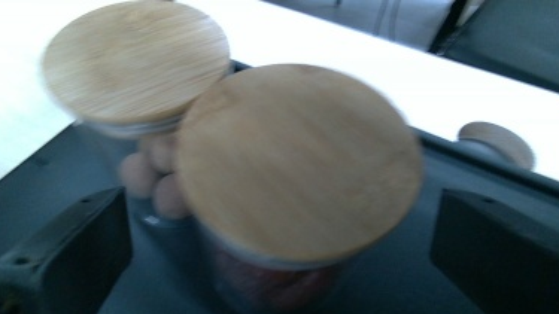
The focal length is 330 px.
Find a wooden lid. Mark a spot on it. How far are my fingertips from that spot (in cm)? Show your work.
Where the fingertips would meet: pixel (277, 197), depth ≈ 11.2 cm
Wooden lid: pixel (301, 165), depth ≈ 8.5 cm
Ahead = object depth - fingertip depth = 8.5 - 11.2 = -2.7 cm
Right of the fingertips ≈ 0.4 cm
Down from the fingertips ≈ -1.0 cm
Distance = √(ahead² + right² + down²) = √((-2.7)² + 0.4² + (-1.0)²) = 2.9 cm
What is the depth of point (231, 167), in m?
0.086
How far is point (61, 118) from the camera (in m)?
0.232
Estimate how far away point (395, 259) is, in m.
0.162
